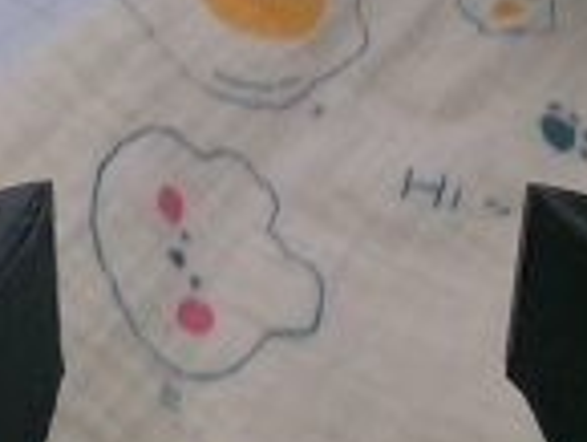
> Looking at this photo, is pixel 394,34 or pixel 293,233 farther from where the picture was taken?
pixel 394,34
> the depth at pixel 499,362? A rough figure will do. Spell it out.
nineteen centimetres
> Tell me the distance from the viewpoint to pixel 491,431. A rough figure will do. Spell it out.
eighteen centimetres
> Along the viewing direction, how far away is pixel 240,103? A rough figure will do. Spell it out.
twenty-two centimetres
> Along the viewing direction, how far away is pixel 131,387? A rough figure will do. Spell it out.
seventeen centimetres
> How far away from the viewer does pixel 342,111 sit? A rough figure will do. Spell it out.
twenty-three centimetres
